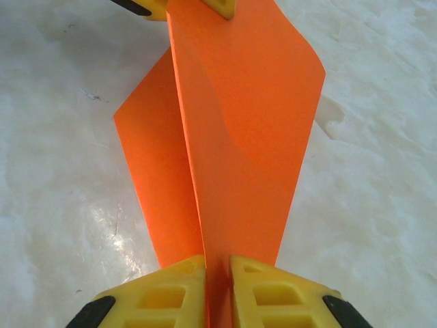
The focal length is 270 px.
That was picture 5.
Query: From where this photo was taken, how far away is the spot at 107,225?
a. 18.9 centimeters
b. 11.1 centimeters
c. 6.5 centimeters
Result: b
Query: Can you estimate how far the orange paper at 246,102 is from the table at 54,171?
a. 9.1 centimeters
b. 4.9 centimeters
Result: a
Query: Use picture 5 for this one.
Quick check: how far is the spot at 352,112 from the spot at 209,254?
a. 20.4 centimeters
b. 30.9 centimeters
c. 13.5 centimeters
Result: c
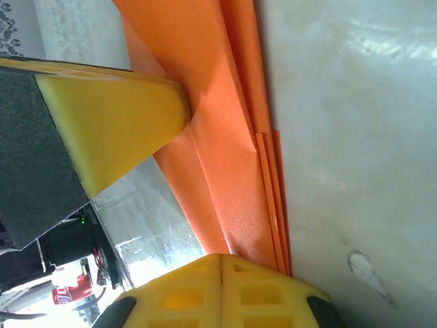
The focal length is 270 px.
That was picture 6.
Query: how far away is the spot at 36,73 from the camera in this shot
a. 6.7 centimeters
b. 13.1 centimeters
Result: a
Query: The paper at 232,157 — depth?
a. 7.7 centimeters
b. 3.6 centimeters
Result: a
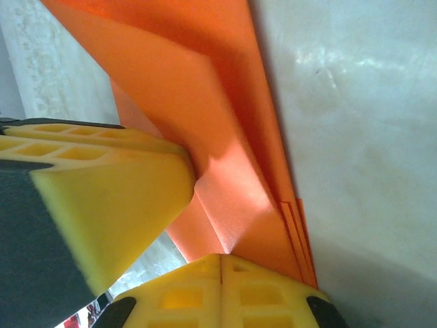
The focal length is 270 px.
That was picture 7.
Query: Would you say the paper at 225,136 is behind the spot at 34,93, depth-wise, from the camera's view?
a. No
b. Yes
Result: a
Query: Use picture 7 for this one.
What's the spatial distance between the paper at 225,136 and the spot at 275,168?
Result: 1.5 centimeters
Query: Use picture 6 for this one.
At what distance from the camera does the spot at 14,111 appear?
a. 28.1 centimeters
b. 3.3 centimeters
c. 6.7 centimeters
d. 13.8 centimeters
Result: c
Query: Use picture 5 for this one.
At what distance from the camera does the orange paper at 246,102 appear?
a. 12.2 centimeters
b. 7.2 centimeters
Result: a
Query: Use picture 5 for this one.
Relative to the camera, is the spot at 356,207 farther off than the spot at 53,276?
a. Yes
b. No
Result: a
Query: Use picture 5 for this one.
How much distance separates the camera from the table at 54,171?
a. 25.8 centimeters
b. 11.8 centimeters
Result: b
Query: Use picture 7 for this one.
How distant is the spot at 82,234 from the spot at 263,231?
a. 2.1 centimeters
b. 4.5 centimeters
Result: b
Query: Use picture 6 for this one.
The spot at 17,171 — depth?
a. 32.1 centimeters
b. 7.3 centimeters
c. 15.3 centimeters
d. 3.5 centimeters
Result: b
